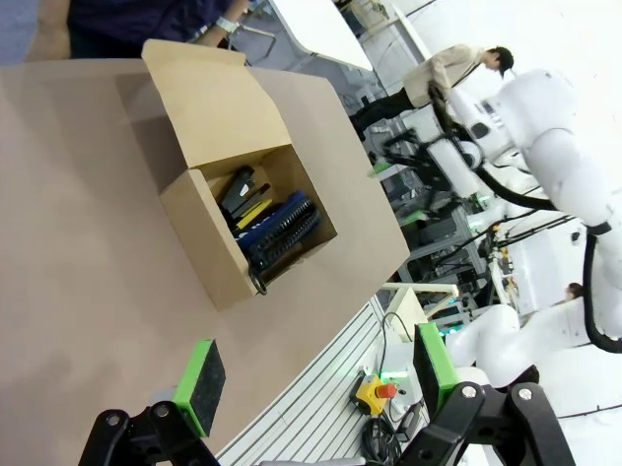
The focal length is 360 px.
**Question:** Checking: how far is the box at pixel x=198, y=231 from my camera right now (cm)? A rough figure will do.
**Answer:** The depth is 45 cm.

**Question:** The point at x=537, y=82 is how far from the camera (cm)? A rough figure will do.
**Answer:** About 39 cm.

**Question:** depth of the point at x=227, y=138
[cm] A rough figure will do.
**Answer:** I'd say 49 cm.

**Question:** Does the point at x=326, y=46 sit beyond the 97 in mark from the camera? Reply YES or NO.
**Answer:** NO

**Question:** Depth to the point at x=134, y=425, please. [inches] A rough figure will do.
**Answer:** 4 in from the camera.

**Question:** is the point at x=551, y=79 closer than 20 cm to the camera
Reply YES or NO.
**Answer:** NO

